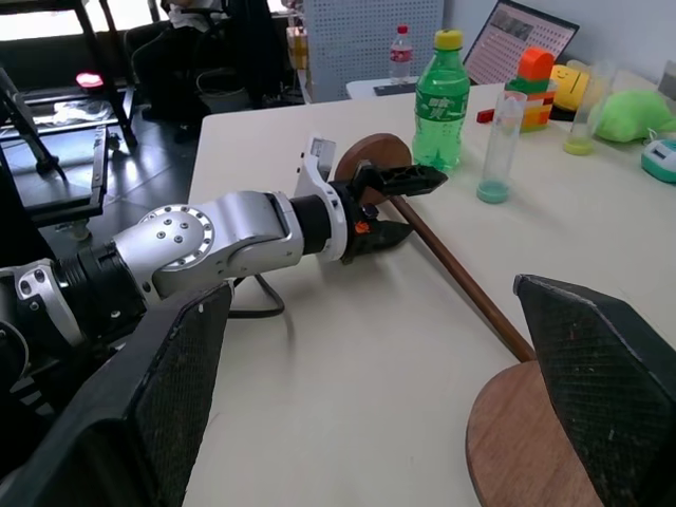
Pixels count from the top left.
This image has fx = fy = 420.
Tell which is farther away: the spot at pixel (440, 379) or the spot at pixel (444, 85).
the spot at pixel (444, 85)
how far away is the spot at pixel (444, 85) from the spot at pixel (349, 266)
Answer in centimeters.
22.9 cm
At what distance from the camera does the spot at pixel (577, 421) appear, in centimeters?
7.8 cm
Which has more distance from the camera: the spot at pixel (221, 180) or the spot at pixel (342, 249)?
the spot at pixel (221, 180)
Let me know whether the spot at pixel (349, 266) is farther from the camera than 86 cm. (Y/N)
N
